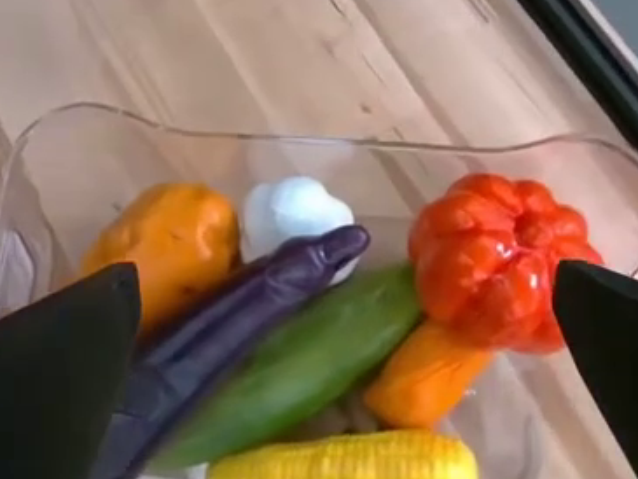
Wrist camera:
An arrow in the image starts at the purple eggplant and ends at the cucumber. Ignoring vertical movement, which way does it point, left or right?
right
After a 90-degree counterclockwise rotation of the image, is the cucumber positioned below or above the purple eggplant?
above
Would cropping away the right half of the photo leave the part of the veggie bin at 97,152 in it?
yes
